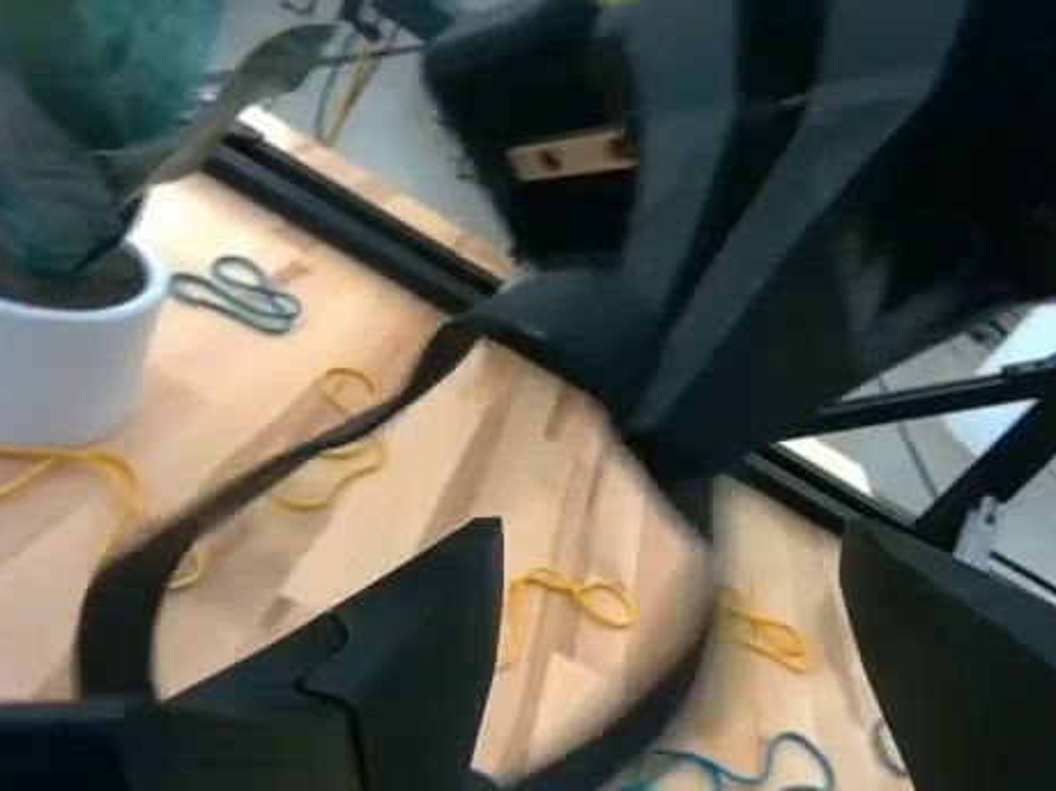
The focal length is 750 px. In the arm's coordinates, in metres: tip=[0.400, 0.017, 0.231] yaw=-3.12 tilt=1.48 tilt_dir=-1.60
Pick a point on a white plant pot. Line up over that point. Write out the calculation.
White plant pot: pixel (1, 371)
Going straight down, the gripper lands at: (678, 550)
Offset right in the image ≈ -0.192 m
Offset up in the image ≈ 0.177 m
Image right, in the arm's axes = (cos(yaw), sin(yaw)) = (cos(-3.12), sin(-3.12)) = (-1.000, -0.022)
Image up, in the arm's axes = (-sin(yaw), cos(yaw)) = (0.022, -1.000)
Move = offset right · image right + offset up · image up = -0.192 · (-1.000, -0.022) + 0.177 · (0.022, -1.000) = (0.196, -0.173) m
Target = tip + move = (0.400, 0.017) + (0.196, -0.173) = (0.596, -0.156) m
Distance to move = √(0.196² + (-0.173)²) = 0.261 m
Already lined up (within 0.02 m)? 0.261 ≥ 0.02, so no
